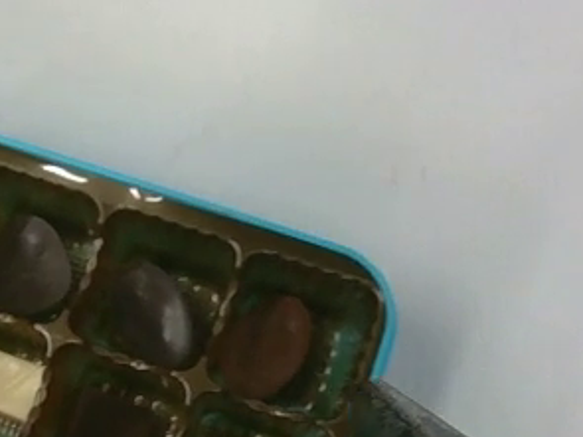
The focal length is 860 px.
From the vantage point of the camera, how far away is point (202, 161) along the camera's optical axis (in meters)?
0.310

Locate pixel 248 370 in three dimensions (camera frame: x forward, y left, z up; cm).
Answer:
(24.6, 1.3, -4.4)

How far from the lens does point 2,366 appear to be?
0.243 metres

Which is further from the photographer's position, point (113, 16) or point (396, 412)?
point (113, 16)

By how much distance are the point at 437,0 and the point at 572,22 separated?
0.162ft

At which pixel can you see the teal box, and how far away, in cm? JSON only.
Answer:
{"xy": [374, 297], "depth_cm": 24.2}

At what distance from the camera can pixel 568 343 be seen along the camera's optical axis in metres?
0.301

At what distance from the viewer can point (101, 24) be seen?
0.323m

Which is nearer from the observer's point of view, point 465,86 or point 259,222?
point 259,222

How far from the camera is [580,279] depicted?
30.8cm

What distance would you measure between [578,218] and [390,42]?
92 mm

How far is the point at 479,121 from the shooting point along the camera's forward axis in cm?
32.3

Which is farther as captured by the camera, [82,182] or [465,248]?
[465,248]

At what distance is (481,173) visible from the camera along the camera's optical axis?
317mm

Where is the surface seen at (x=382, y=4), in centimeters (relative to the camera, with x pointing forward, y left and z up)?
(33.5, -3.2, 7.9)

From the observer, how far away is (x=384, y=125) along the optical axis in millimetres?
320

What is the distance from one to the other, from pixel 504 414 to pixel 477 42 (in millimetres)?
136

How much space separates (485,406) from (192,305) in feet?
0.356
